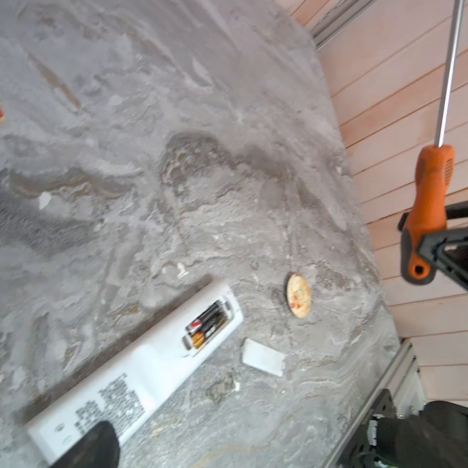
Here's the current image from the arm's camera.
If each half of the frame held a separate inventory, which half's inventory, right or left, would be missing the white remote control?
right
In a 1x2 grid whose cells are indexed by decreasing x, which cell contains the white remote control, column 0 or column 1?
column 1
